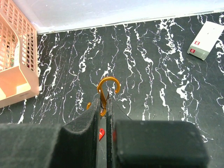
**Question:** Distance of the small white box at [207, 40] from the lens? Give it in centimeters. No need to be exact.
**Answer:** It's 39 centimeters away.

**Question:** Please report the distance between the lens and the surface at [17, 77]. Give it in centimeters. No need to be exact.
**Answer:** The surface at [17, 77] sits about 44 centimeters away.

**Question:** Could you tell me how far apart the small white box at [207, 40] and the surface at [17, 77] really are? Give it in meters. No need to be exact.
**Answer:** Around 0.59 meters, point to point.

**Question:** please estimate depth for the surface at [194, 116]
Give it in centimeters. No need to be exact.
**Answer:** The camera is 34 centimeters from the surface at [194, 116].

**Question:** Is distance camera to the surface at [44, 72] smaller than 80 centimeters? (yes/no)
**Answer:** Yes.

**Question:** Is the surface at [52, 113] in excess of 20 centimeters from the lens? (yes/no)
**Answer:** Yes.

